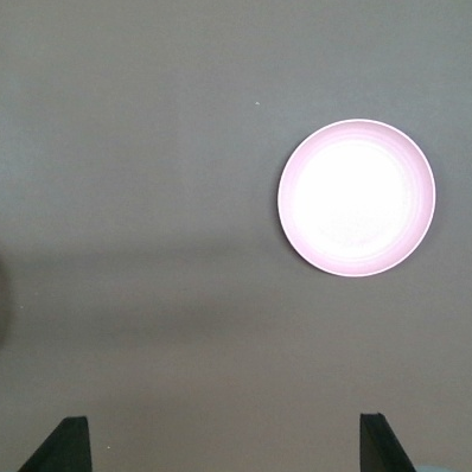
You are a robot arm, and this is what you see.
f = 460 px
Does the pink plate measure less than 13 centimeters from side to side? No.
Camera-to-pink plate range? Give it in cm. Just the number. 59.0
